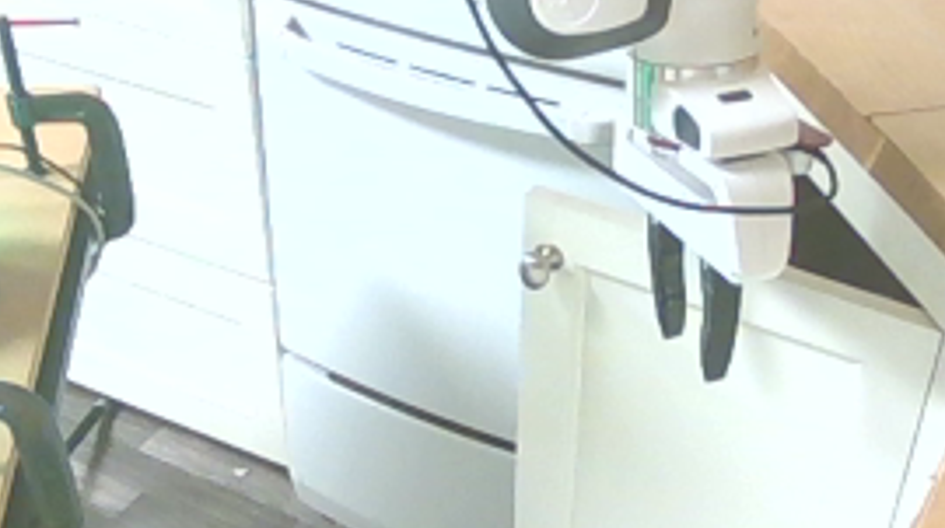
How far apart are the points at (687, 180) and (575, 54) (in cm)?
12.4
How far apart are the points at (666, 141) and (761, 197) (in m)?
0.086
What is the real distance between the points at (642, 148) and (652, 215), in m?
0.050
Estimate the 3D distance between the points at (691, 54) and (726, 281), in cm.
15.3
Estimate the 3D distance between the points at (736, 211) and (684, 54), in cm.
10.3
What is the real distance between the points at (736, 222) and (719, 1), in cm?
13.2
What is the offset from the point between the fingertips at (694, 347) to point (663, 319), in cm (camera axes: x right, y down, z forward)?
-2.1, -2.0, 1.6
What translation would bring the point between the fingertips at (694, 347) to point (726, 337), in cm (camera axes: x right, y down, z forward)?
1.6, -0.7, -4.6
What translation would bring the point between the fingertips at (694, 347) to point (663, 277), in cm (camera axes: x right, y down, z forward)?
-2.2, -5.0, 0.1
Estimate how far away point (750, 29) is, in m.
0.846
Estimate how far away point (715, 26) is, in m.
0.832
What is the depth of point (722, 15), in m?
0.830
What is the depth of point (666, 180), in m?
0.918
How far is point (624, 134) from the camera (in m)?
0.973
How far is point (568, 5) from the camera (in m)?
0.792
